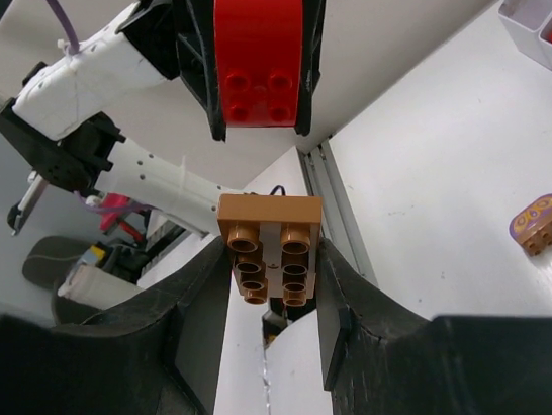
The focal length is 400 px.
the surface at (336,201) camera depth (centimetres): 68.5
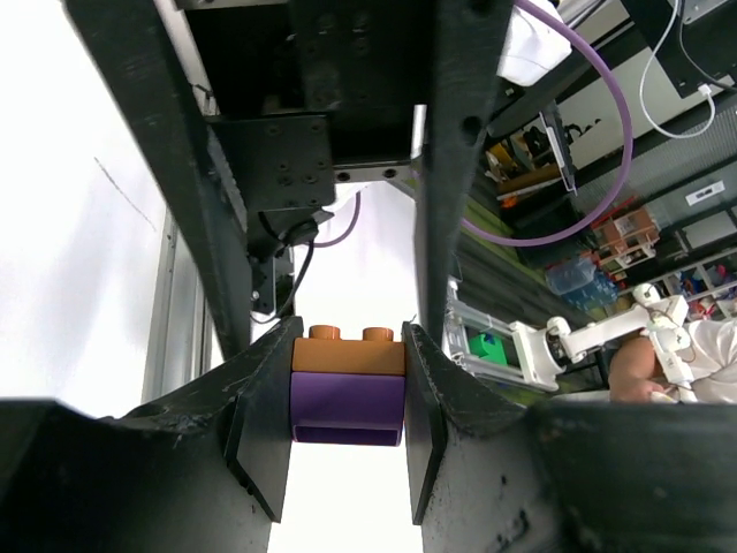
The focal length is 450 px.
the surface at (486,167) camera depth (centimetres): 466.0
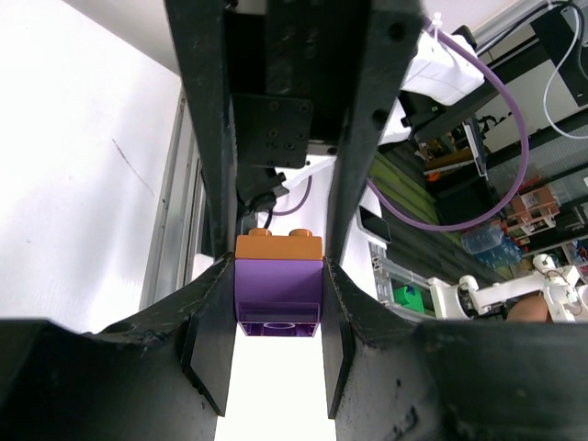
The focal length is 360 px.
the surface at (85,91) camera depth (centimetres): 52.3
